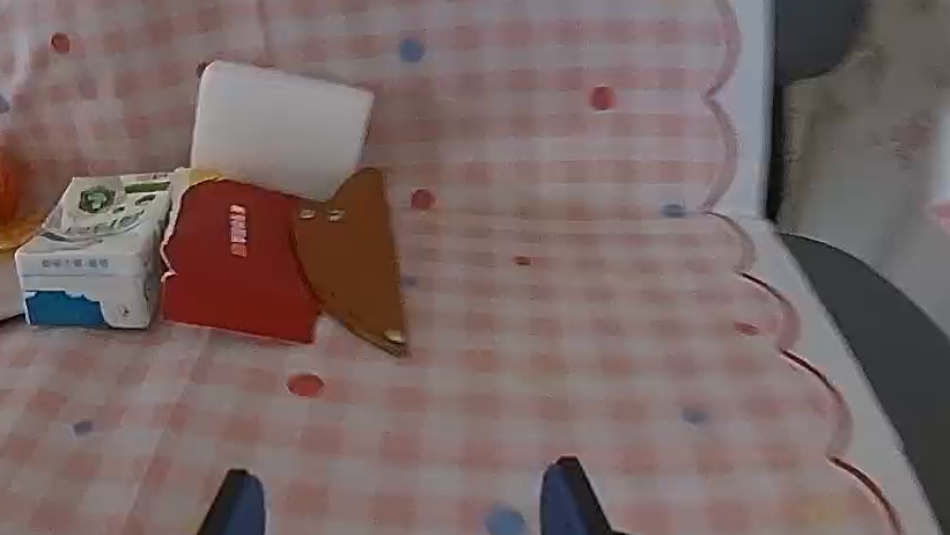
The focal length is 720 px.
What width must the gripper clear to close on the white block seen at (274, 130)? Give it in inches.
I'd estimate 2.7 inches.
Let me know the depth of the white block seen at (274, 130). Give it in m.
Roughly 0.408 meters from the viewpoint.
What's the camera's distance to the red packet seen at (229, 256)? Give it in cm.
That's 35.0 centimeters.
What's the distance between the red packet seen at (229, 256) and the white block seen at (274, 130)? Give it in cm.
Best guess: 10.0 centimeters.
